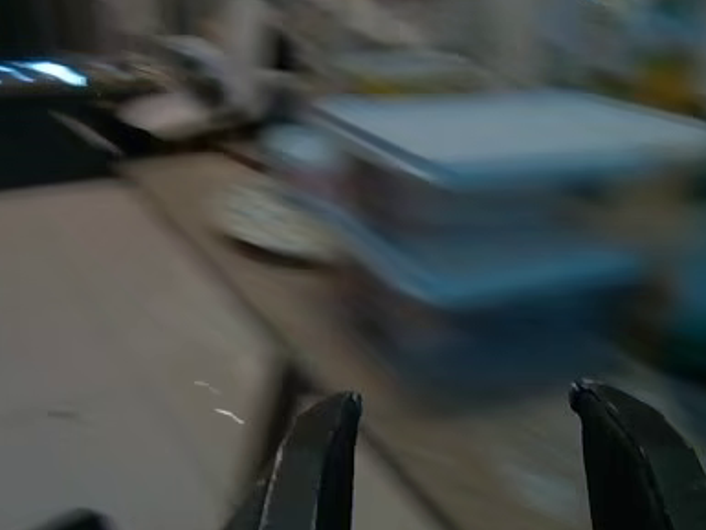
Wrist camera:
[request] What's the distance from my viewpoint to point column 497, row 527?
[reply] around 26.2 cm
[request] How far back from the lens is point column 519, row 435?
[reply] around 31.4 cm
[request] Tell me the depth offset from point column 677, row 400 to point column 272, row 281.
[reply] around 12.5 cm
[request] Check: point column 312, row 281 nearer than 27 cm to camera?
[reply] no
[request] Give the 3D distance separating point column 312, row 281 and point column 677, row 400.
[reply] around 22.5 cm
